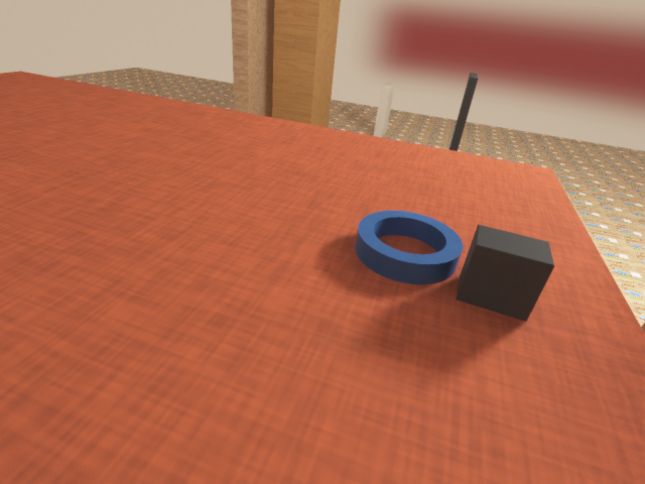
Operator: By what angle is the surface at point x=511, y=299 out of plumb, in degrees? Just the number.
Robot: 0
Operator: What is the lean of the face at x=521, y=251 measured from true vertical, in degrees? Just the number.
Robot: 89
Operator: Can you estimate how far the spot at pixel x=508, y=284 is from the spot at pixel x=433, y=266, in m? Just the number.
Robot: 0.064
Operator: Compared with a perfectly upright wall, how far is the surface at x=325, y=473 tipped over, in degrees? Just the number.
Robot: 90
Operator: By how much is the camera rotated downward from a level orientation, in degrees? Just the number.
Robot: 32
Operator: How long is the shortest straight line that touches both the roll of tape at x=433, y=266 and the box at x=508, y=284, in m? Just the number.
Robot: 0.006
